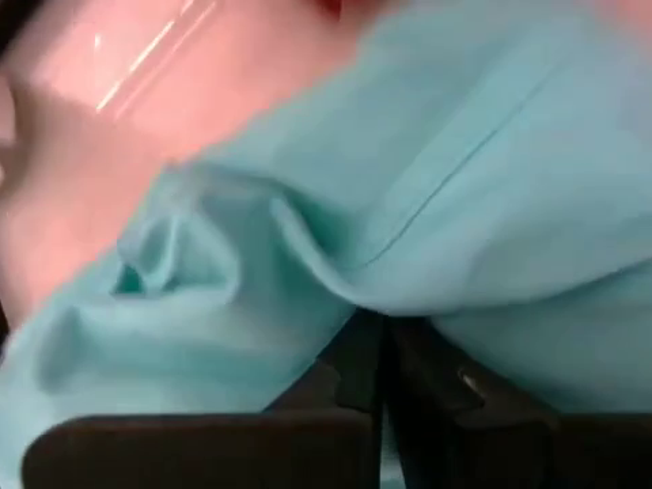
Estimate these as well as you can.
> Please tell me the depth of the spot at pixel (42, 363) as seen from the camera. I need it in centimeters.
12.5 centimeters
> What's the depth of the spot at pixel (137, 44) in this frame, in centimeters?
19.8 centimeters
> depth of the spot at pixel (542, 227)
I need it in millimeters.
100 millimeters
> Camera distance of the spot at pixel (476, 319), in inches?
4.0 inches
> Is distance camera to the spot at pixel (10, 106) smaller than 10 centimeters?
no
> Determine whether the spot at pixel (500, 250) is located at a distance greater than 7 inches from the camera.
no
